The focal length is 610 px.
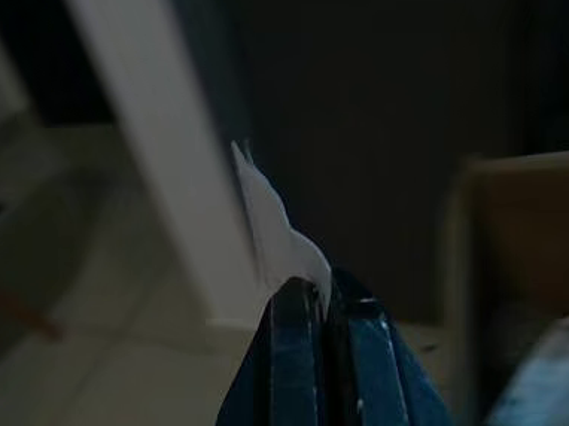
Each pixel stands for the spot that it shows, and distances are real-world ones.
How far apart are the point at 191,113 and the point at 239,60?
12.0 cm

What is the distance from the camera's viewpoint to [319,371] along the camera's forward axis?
0.079 meters

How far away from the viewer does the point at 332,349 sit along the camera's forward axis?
0.276 ft

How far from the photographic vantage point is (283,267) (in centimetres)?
10.6

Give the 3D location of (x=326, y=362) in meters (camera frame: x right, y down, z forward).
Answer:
(0.006, 0.020, 0.083)

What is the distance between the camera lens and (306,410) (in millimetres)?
72

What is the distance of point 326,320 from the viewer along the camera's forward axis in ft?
0.294

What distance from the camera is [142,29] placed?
87.8 cm

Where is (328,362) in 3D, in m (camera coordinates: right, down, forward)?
(0.006, 0.020, 0.084)

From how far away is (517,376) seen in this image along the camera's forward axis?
0.518 m

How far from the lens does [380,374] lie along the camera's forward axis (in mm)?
77

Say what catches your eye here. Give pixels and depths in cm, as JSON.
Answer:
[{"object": "small white paper scrap", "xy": [274, 221], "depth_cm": 10.9}]
